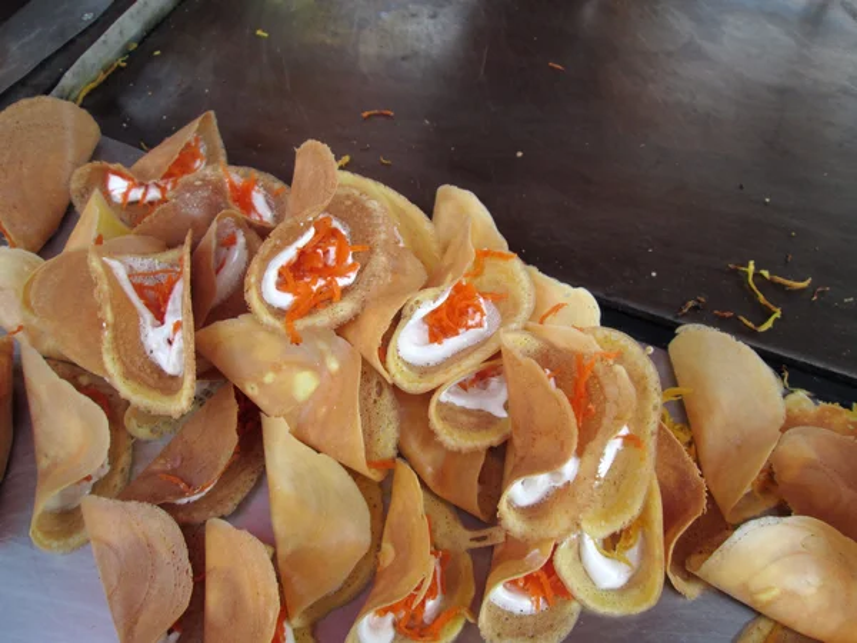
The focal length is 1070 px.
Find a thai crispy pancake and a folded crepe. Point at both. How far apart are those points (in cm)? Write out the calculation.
Thai crispy pancake: at (313, 522), depth ≈ 40.8 cm
Folded crepe: at (576, 430), depth ≈ 37.6 cm
Gap across the image ≈ 10.3 cm
Depth gap = 40.8 - 37.6 = 3.2 cm
Straight-line distance = √(gap across the image² + depth gap²) = √(10.3² + 3.2²) = 10.8 cm
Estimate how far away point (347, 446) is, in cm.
41.1
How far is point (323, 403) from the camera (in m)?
0.416
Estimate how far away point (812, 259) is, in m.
0.532
